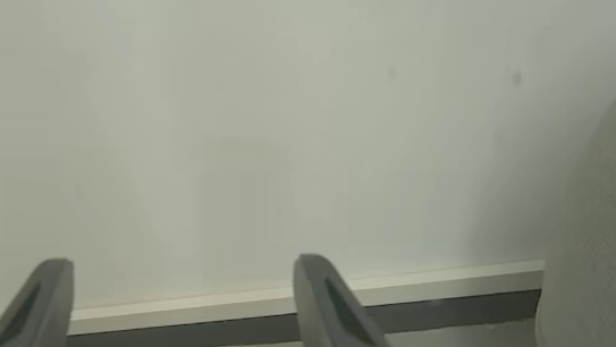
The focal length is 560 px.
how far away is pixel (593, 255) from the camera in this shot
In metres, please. Approximately 0.328 metres.
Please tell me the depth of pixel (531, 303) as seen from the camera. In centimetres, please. The depth is 53.7 centimetres.
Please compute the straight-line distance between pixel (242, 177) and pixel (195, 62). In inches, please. It comes to 4.3 inches.
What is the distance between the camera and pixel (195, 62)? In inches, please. Pixel (195, 62) sits about 16.2 inches away.
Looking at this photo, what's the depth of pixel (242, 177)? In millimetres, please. Roughly 472 millimetres from the viewpoint.
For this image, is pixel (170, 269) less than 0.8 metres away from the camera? Yes.
